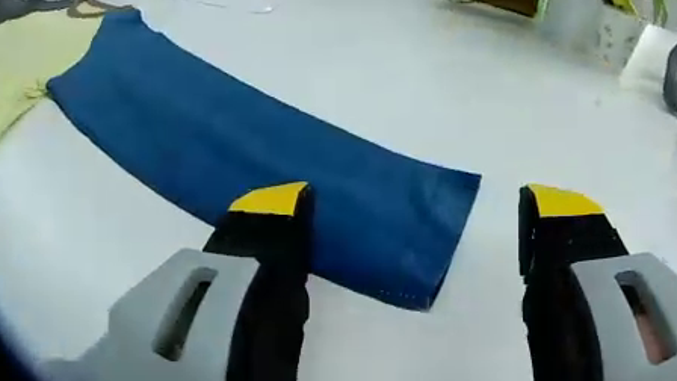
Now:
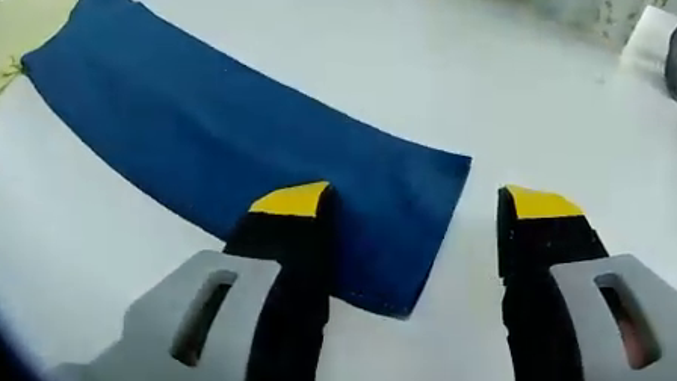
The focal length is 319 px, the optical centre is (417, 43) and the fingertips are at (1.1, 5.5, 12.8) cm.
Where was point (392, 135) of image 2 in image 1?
[408, 156]
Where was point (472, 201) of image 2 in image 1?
[482, 212]
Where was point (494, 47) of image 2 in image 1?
[499, 74]
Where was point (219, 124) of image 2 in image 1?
[250, 146]
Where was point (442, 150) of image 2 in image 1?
[454, 169]
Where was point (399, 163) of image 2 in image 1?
[416, 180]
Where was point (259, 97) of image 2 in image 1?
[284, 124]
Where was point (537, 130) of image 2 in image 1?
[539, 148]
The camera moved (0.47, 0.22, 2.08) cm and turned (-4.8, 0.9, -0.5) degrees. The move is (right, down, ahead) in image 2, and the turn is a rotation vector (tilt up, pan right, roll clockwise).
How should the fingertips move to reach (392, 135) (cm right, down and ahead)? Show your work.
In image 1: (408, 156)
Lens distortion: too large to triangulate
Depth by eye ≈ 16.1 cm
Right of the camera ≈ -1.3 cm
Down from the camera ≈ 4.8 cm
From the fingertips = (right, down, depth) - fingertips = (-1.3, 4.8, 16.1) - (1.1, 5.5, 12.8) = (-2.4, -0.7, 3.3) cm
Would the fingertips close on that exact spot? no
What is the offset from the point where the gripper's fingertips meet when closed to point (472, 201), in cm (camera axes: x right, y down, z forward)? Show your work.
In image 1: (482, 212)
Lens distortion: too large to triangulate
Depth by eye ≈ 13.3 cm
Right of the camera ≈ 2.5 cm
Down from the camera ≈ 7.3 cm
From the fingertips = (right, down, depth) - fingertips = (2.5, 7.3, 13.3) - (1.1, 5.5, 12.8) = (1.4, 1.8, 0.5) cm
Would the fingertips close on that exact spot? maybe
